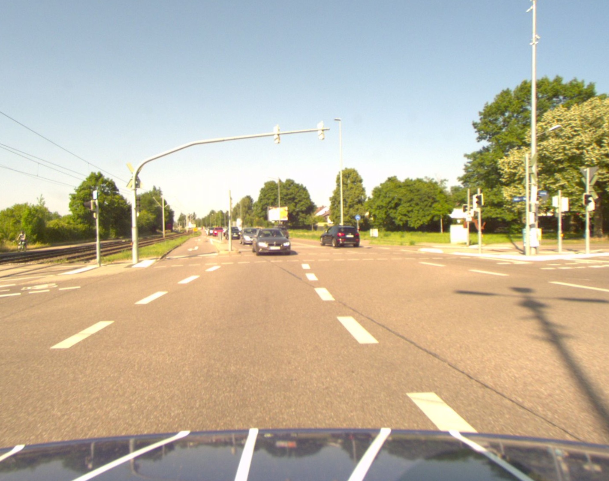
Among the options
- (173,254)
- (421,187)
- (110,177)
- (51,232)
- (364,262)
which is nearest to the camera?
(364,262)

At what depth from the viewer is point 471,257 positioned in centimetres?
2074

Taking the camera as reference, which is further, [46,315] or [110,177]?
[110,177]

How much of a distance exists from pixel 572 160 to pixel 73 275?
3791 centimetres

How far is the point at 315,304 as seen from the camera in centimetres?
829

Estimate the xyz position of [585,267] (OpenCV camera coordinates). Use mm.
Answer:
(10183, 977, 16026)

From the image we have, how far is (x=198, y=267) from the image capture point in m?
15.6

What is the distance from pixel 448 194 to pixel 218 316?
236 feet

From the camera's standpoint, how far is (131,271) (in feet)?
49.2

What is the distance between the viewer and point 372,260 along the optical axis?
1835cm

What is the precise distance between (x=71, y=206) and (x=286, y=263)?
53126 millimetres

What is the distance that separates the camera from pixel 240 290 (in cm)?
1013

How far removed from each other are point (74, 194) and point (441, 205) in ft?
189

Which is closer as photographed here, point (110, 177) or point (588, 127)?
point (588, 127)

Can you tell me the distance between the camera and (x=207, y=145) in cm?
1813

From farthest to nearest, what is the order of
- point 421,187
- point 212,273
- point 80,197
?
point 421,187
point 80,197
point 212,273

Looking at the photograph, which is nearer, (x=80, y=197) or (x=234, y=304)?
(x=234, y=304)

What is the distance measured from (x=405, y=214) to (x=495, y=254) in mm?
50797

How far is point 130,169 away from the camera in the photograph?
17403 millimetres

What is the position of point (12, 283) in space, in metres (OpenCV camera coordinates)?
(-10.12, 1.50, 12.24)

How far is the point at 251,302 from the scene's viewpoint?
27.8 ft

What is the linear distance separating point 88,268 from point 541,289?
1707 centimetres

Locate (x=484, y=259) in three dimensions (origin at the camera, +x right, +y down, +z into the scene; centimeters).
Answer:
(818, 85, 1963)
